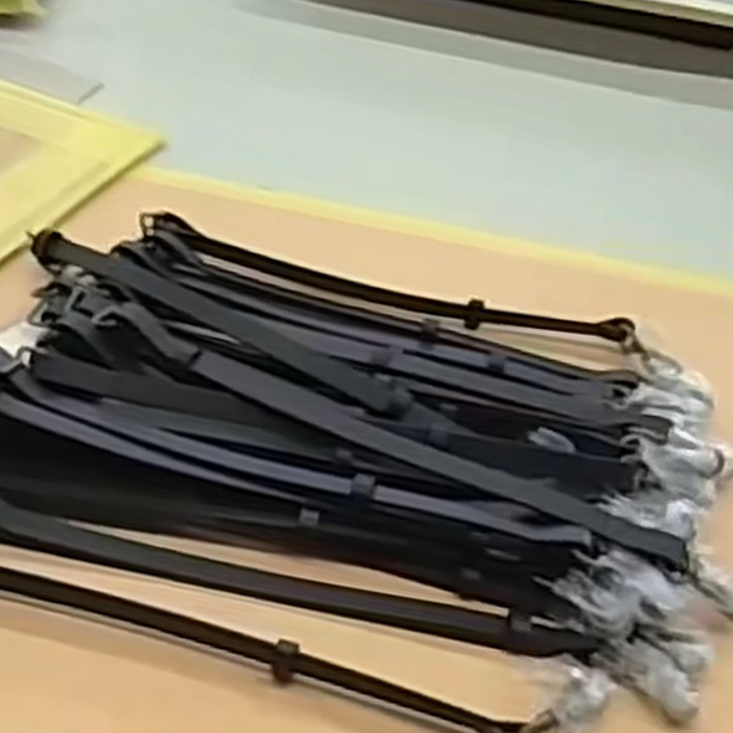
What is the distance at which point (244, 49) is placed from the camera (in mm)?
1098

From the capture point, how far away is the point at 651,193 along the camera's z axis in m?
1.067

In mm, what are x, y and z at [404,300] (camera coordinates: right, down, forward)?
(26, -46, 730)

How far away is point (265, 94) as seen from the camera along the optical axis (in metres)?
1.094

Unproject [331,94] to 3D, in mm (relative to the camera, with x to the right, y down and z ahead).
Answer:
(-37, -288, 1119)

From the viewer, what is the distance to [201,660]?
18.80 inches

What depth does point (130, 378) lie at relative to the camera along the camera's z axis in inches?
23.13

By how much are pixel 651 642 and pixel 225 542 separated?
214mm

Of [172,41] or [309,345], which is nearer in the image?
[309,345]

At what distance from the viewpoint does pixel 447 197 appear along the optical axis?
1.119 metres

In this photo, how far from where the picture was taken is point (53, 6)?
1026mm

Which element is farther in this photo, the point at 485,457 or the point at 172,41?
the point at 172,41

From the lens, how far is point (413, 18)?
1176mm

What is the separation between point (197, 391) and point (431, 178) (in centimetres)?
59.9

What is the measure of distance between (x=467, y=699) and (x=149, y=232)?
0.399 meters

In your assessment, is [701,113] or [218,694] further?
[701,113]

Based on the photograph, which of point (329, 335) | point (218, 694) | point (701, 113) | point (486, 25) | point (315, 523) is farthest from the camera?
point (486, 25)

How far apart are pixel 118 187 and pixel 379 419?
13.44 inches

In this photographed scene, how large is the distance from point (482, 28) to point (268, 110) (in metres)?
0.268

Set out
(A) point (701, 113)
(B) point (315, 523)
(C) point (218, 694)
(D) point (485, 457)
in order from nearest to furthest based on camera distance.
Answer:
(C) point (218, 694), (B) point (315, 523), (D) point (485, 457), (A) point (701, 113)

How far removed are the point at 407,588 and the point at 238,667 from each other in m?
0.098

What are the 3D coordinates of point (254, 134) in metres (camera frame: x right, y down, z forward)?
(-0.115, -0.239, 1.085)

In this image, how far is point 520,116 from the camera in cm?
112.4
